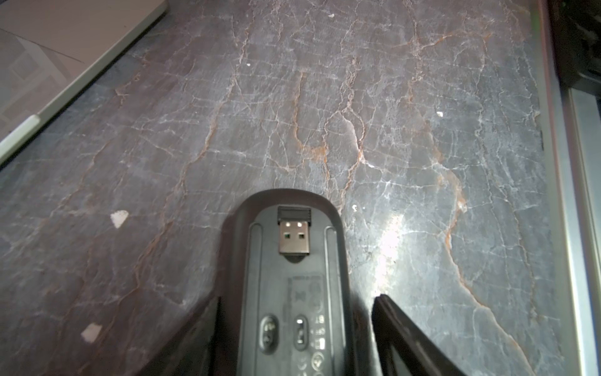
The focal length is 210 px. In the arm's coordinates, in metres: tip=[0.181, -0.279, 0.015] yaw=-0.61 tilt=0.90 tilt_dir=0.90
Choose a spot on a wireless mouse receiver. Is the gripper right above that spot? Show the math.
Wireless mouse receiver: at (293, 234)
Going straight down, the gripper lands at: (298, 305)
Offset right in the picture ~ -0.003 m
Offset up in the picture ~ 0.026 m
Picture right, in the arm's axes = (cos(yaw), sin(yaw)) = (cos(-0.61), sin(-0.61)) = (0.820, -0.573)
Picture up, in the arm's axes = (-sin(yaw), cos(yaw)) = (0.573, 0.820)
Move = offset right * picture right + offset up * picture up = -0.003 * (0.820, -0.573) + 0.026 * (0.573, 0.820) = (0.012, 0.023) m
Target = tip + move = (0.181, -0.279) + (0.012, 0.023) = (0.193, -0.256) m
Distance to move = sqrt(0.012**2 + 0.023**2) = 0.026 m
Lined up (within 0.02 m)? 0.026 >= 0.02, so no
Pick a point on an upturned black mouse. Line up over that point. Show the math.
Upturned black mouse: at (293, 293)
Going straight down, the gripper lands at: (298, 305)
Offset right in the picture ~ -0.004 m
Offset up in the picture ~ 0.004 m
Picture right, in the arm's axes = (cos(yaw), sin(yaw)) = (cos(-0.61), sin(-0.61)) = (0.820, -0.573)
Picture up, in the arm's axes = (-sin(yaw), cos(yaw)) = (0.573, 0.820)
Move = offset right * picture right + offset up * picture up = -0.004 * (0.820, -0.573) + 0.004 * (0.573, 0.820) = (-0.001, 0.006) m
Target = tip + move = (0.181, -0.279) + (-0.001, 0.006) = (0.180, -0.273) m
Distance to move = sqrt((-0.001)**2 + 0.006**2) = 0.006 m
Lined up before moving (within 0.02 m)? 0.006 < 0.02, so yes
